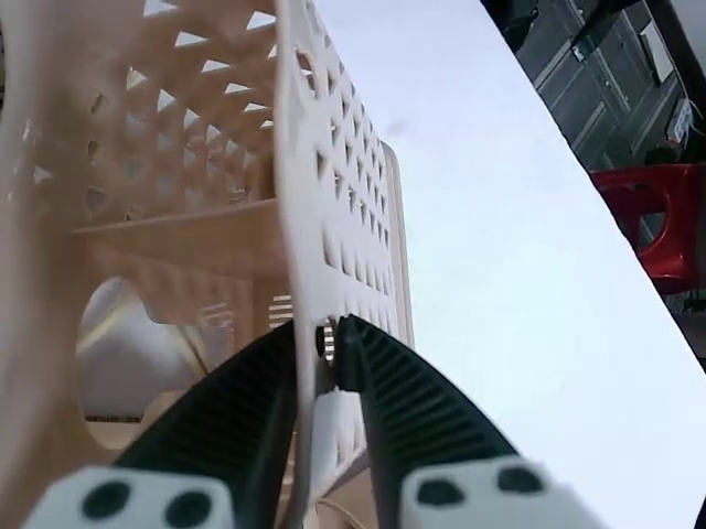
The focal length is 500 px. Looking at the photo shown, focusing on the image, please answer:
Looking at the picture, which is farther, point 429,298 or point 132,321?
point 429,298

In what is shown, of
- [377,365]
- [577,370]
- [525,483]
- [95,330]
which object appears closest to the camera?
[525,483]

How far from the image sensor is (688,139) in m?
1.714

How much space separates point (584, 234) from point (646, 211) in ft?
3.426

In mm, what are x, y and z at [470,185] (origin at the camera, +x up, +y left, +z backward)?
(57, -76, -358)

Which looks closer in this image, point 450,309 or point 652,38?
point 450,309

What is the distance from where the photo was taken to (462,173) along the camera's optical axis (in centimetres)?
35.5

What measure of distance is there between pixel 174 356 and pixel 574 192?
0.330m

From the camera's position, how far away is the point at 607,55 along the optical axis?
1552mm

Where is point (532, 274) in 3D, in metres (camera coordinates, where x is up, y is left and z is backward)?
(-0.008, -0.128, -0.383)

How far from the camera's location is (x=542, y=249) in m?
0.390

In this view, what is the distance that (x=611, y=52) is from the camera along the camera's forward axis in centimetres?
156.5

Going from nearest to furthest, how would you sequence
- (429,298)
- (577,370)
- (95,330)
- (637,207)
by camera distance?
(95,330) < (429,298) < (577,370) < (637,207)

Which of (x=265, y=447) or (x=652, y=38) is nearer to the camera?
(x=265, y=447)

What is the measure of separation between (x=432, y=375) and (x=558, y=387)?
12.62 inches

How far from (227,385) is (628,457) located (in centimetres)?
43.1

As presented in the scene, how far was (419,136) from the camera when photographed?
337mm

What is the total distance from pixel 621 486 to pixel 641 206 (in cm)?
107.4

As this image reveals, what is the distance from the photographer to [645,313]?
450 mm

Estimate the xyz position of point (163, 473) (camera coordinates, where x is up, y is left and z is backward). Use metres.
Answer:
(-0.033, 0.032, -0.078)

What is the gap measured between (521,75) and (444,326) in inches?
8.24

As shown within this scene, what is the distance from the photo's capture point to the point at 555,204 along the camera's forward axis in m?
0.400

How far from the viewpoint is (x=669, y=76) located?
68.10 inches
